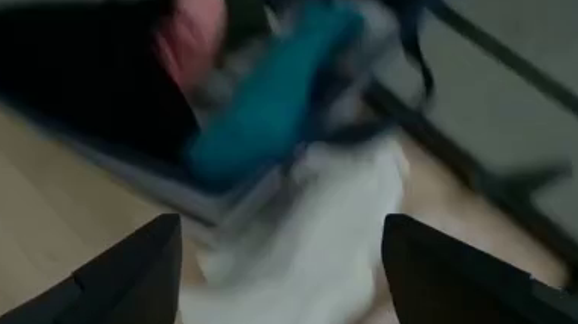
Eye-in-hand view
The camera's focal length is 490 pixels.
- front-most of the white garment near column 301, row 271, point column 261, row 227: the white garment near column 301, row 271
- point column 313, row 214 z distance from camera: 395 mm
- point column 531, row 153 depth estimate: 1530 mm
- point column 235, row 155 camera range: 222 mm
